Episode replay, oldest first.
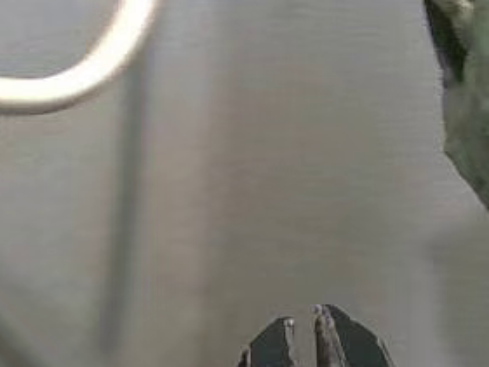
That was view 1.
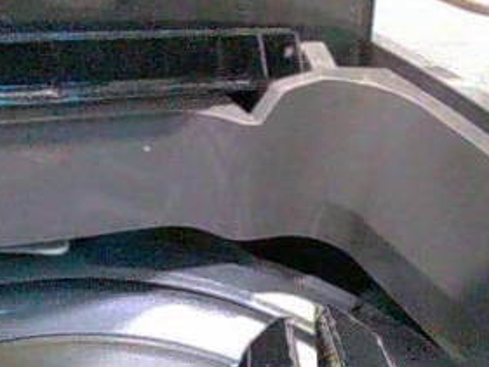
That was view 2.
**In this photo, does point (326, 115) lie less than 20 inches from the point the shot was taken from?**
Yes

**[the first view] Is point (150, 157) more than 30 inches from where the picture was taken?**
No

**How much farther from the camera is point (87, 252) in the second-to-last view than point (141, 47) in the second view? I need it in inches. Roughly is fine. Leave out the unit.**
13

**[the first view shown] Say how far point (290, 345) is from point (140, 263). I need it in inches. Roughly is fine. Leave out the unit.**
24

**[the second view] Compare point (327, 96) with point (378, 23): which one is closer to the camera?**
point (327, 96)

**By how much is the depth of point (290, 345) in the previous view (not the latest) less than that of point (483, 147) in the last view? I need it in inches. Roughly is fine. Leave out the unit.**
8

